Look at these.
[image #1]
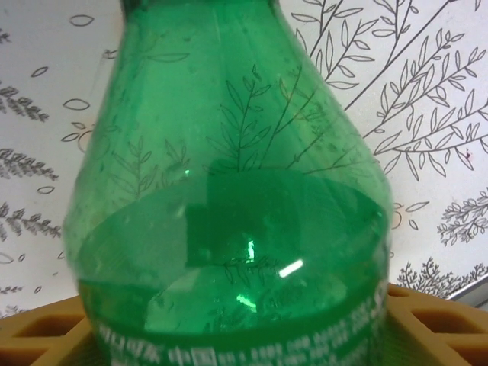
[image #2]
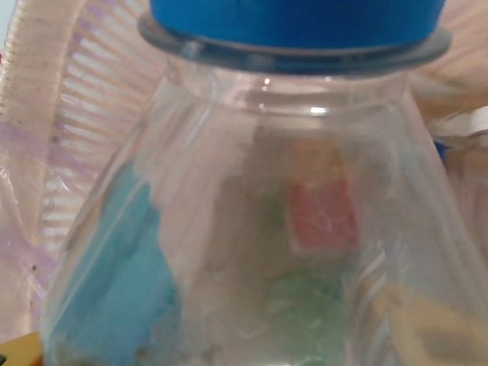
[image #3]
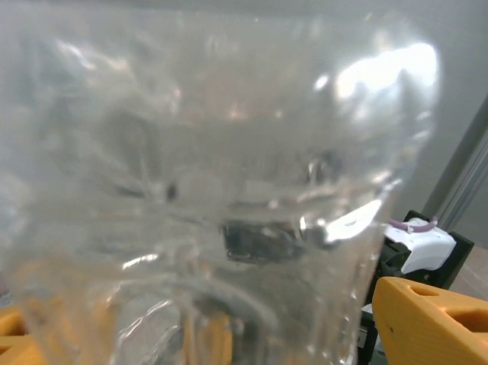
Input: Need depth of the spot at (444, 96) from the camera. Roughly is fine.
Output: 637 millimetres
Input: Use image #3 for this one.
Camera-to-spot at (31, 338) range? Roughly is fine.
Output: 61 millimetres
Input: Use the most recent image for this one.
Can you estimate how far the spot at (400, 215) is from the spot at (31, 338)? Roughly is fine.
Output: 828 millimetres
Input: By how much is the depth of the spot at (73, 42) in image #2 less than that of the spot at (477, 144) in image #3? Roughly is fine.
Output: 485 millimetres
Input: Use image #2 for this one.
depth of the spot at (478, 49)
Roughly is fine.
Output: 231 millimetres
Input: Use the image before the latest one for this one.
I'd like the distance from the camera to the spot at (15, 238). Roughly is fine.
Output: 144 millimetres
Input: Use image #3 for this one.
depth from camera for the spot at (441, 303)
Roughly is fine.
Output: 72 millimetres
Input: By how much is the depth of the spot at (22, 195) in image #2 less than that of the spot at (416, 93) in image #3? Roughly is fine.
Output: 486 millimetres
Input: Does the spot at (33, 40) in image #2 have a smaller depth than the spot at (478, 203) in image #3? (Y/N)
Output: Y
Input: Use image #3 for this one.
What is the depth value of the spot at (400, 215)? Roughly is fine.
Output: 755 millimetres
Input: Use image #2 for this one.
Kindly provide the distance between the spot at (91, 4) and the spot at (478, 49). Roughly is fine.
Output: 209 millimetres
